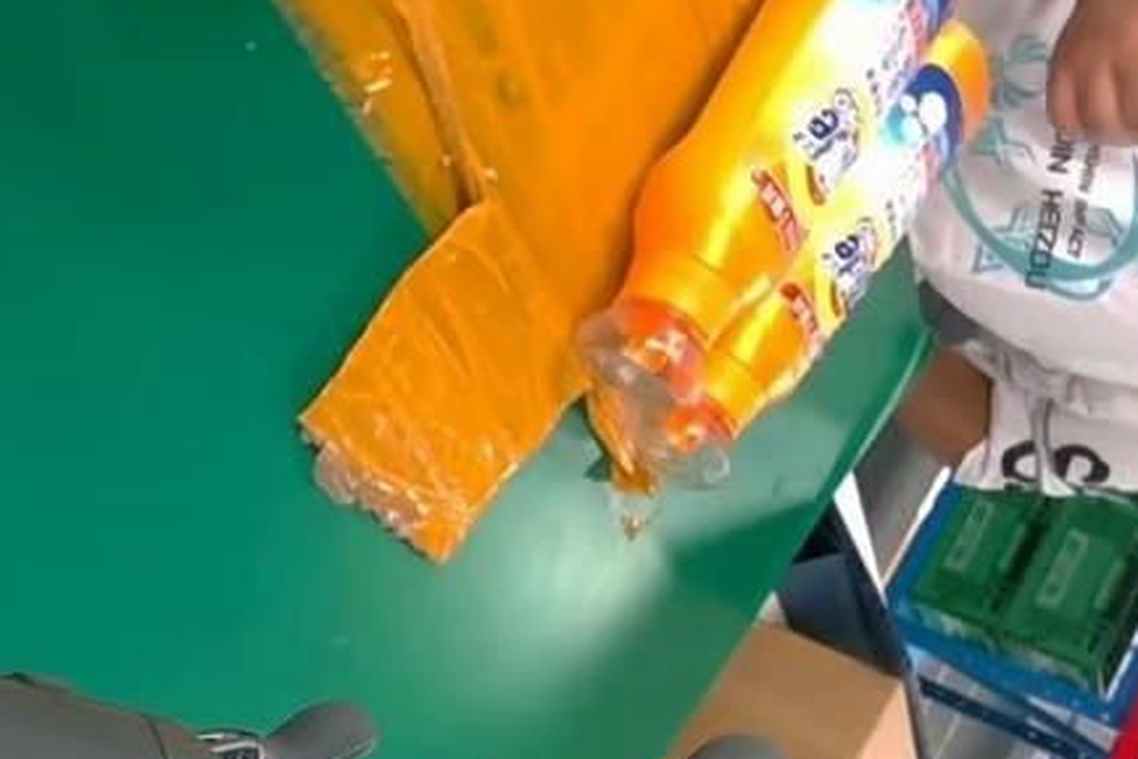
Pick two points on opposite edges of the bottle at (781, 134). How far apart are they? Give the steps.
Real size ≈ 7.3 cm
Edges: (715, 93), (847, 175)
Size in the image = √((847 - 715)² + (175 - 93)²) = 155 px
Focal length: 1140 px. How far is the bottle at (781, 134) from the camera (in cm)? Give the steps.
Distance from the camera = focal length × real size / size in the image = 1140 × 7.3 / 155 = 53.7 cm
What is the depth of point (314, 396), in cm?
44.0
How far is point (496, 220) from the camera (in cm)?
46.8
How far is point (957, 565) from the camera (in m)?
2.52
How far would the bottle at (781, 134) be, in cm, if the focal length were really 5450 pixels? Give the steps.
Distance from the camera = focal length × real size / size in the image = 5450 × 7.3 / 155 = 256.7 cm
